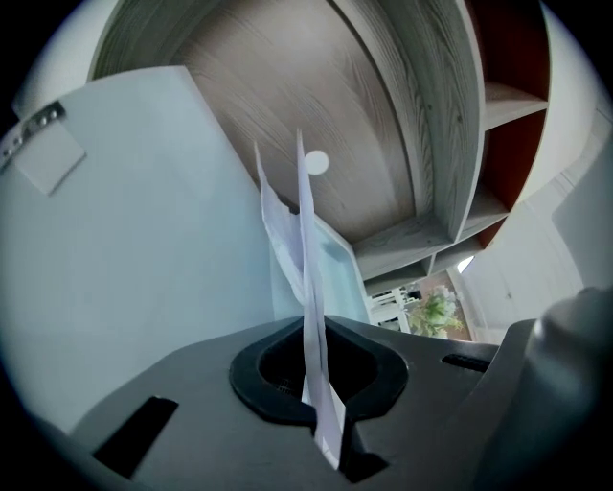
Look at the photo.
**Question:** between the surface at <366, 229> and the surface at <283, 117> which is further from camera
**Answer:** The surface at <366, 229>.

**Question:** The surface at <382, 242> — depth? Roughly is fine.
**Answer:** The camera is 41cm from the surface at <382, 242>.

**Question:** hey which is further back, the surface at <438, 302> or the surface at <313, 151>
**Answer:** The surface at <438, 302> is further away.

**Question:** is the camera less than 50cm away from the surface at <415, 175>
**Answer:** yes

